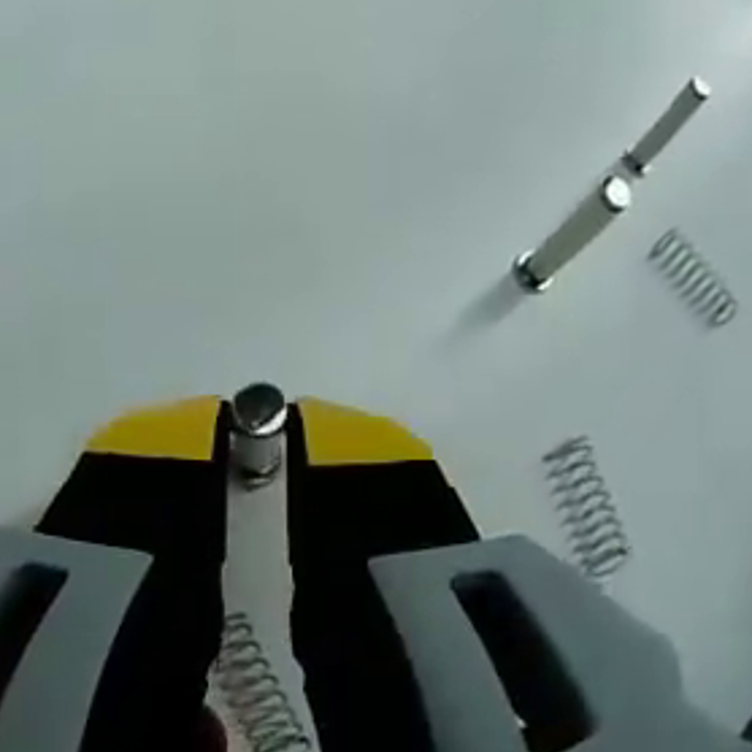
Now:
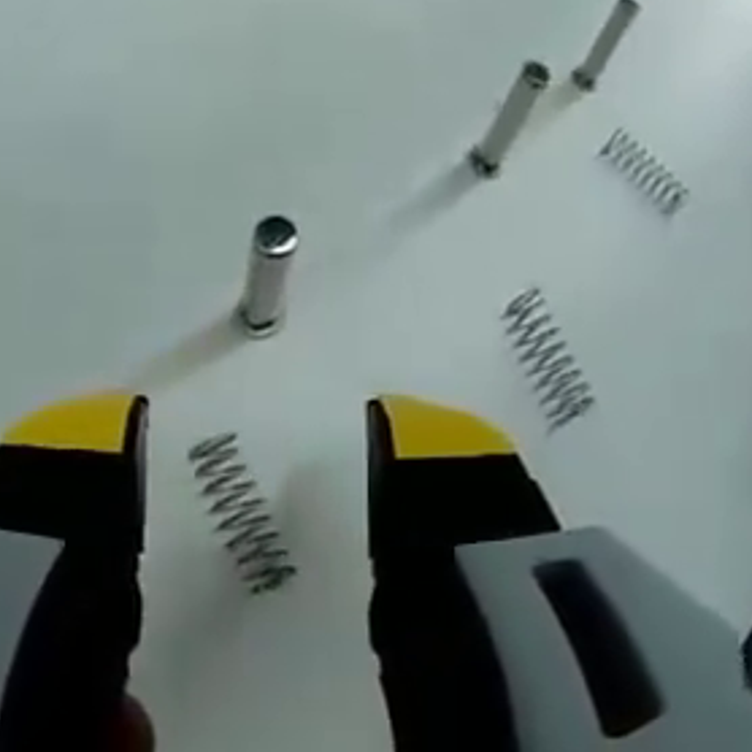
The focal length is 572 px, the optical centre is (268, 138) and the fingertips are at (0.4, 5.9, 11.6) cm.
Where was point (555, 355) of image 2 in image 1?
[594, 504]
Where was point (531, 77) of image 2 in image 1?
[609, 197]
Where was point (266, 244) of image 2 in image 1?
[250, 422]
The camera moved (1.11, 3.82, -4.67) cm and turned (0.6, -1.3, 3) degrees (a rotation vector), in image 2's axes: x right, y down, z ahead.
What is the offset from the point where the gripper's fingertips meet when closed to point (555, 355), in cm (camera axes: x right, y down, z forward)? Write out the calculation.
In image 1: (594, 504)
Lens distortion: too large to triangulate
Estimated depth ≈ 18.7 cm
Right of the camera ≈ 11.0 cm
Down from the camera ≈ 8.3 cm
From the fingertips = (right, down, depth) - fingertips = (11.0, 8.3, 18.7) - (0.4, 5.9, 11.6) = (10.6, 2.4, 7.1) cm
Between the fingers? no
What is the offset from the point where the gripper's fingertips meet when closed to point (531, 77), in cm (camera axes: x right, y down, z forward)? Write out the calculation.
In image 1: (609, 197)
Lens distortion: too large to triangulate
Estimated depth ≈ 19.9 cm
Right of the camera ≈ 10.0 cm
Down from the camera ≈ -2.3 cm
From the fingertips = (right, down, depth) - fingertips = (10.0, -2.3, 19.9) - (0.4, 5.9, 11.6) = (9.6, -8.2, 8.3) cm
Between the fingers? no
